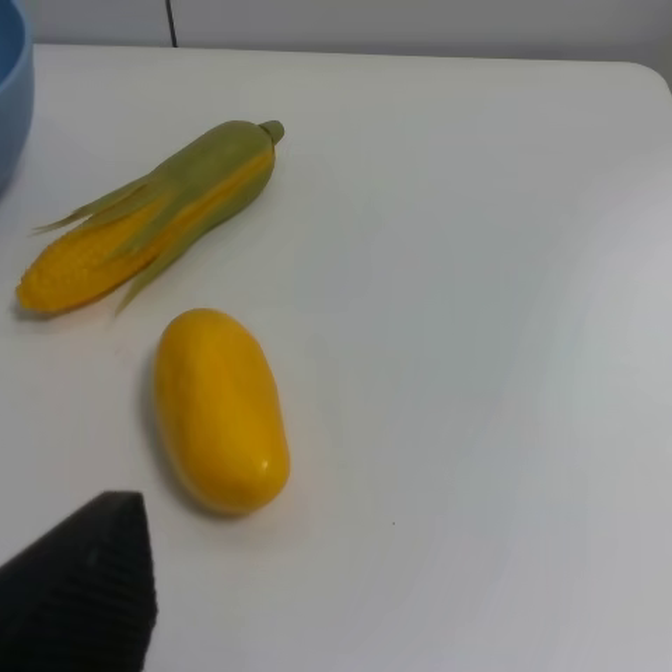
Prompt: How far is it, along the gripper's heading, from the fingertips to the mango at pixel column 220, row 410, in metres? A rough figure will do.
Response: It's 0.24 metres.

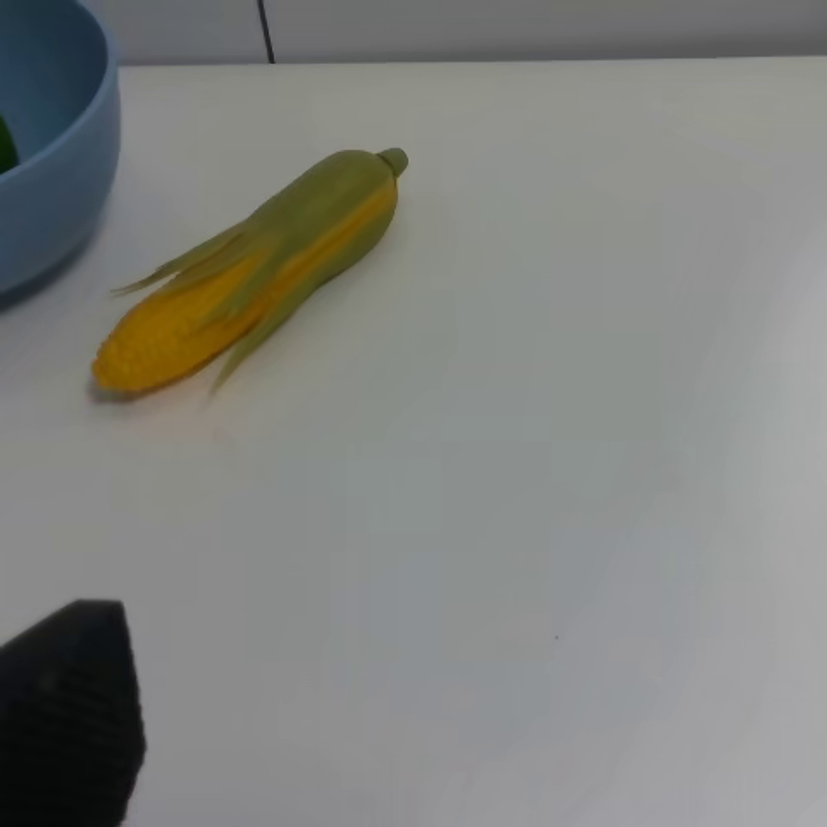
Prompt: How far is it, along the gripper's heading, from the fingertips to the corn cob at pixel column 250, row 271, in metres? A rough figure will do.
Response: It's 0.36 metres.

